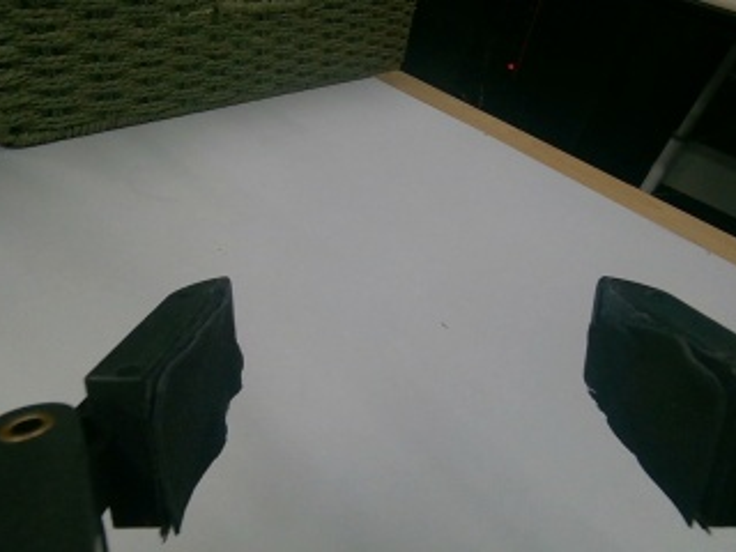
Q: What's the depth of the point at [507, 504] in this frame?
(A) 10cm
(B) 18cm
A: B
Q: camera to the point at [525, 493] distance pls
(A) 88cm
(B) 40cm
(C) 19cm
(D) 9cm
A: C
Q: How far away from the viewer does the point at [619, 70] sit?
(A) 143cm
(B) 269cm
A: A
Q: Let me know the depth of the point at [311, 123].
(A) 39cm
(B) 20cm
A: A
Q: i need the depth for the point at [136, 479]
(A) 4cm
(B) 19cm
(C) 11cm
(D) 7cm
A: D
